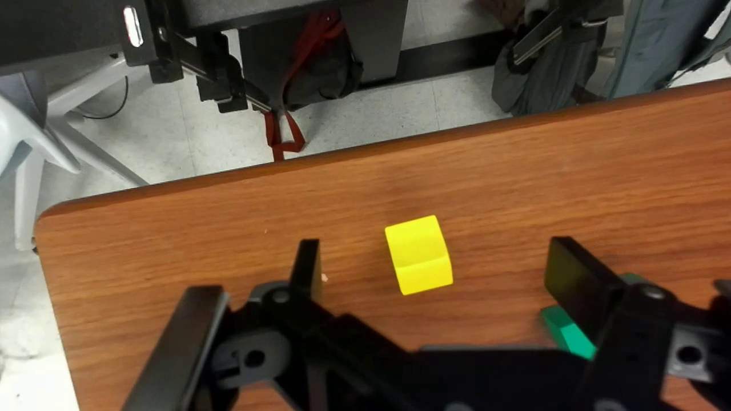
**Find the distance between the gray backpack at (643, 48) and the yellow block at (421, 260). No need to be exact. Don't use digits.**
seventy centimetres

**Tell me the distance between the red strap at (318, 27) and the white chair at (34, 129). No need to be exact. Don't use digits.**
forty-nine centimetres

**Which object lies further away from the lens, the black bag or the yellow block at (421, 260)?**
the black bag

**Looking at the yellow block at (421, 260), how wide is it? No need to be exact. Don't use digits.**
three centimetres

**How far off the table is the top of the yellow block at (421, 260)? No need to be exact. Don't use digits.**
five centimetres

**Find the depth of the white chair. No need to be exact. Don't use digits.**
sixty-eight centimetres

